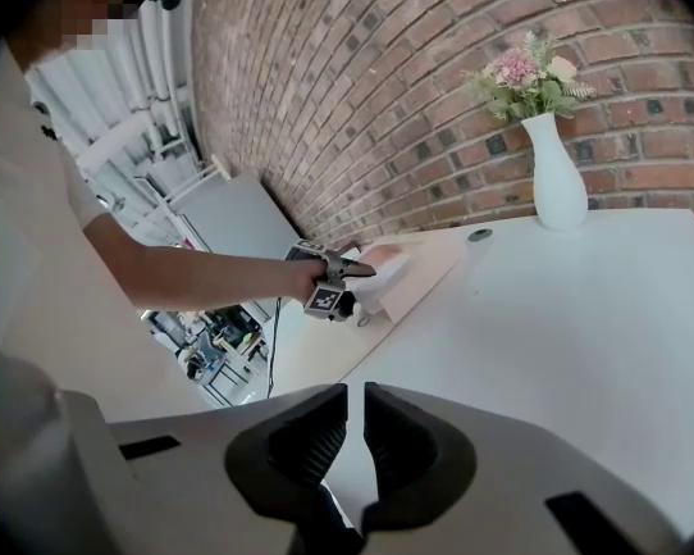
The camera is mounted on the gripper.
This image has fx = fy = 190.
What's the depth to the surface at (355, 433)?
0.213 m
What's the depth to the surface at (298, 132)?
0.737 m
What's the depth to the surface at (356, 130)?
0.558 m
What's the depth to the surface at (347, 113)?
0.530 m
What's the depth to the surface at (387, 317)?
0.384 m
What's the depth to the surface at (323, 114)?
0.592 m
